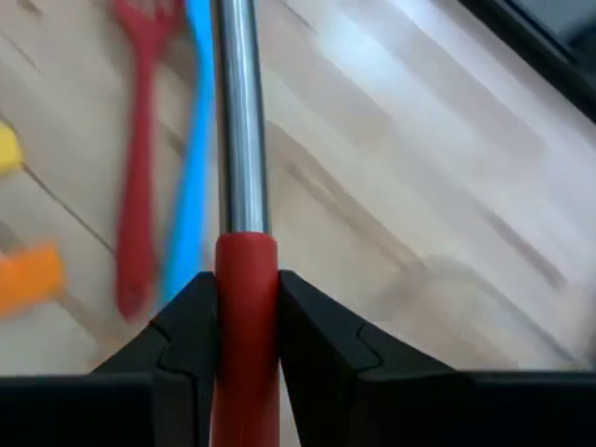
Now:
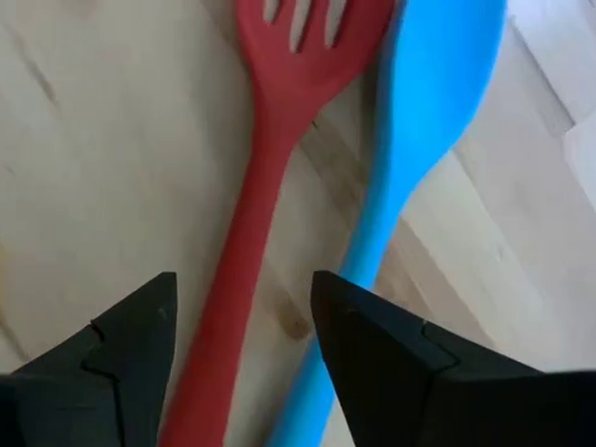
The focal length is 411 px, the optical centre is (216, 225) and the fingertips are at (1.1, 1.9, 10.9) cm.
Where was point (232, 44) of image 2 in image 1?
[116, 21]
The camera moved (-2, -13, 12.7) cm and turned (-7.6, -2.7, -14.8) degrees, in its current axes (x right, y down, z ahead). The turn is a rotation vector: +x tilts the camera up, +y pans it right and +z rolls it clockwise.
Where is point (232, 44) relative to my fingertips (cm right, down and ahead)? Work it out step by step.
Same point in image 1: (116, 21)
Lens distortion: small
Without the rotation = (116, 21) rotated by (7.6, 2.7, 14.8) degrees = (195, -68)
Shift in y = -68 - 44 = -112 px
Pixels from centre = -68 - 225 = -293 px
Depth = (focal length * move down - pixels from centre * move ahead) / shift = (411 * (-13) - (-293) * 12.7) / (-112) = (-5343 - (-3721.1)) / (-112) = -1621.9 / (-112) = 14.5 cm
Right of the camera = (x - centre x) * depth / focal length = (232 - 216) * 14.5 / 411 = 0.6 cm
Down from the camera = (y - centre y) * depth / focal length = (44 - 225) * 14.5 / 411 = -6.4 cm
From the fingertips = (right, down, depth) - fingertips = (0.6, -6.4, 14.5) - (1.1, 1.9, 10.9) = (-0.5, -8.3, 3.6) cm
Would the fingertips close on that exact spot? no
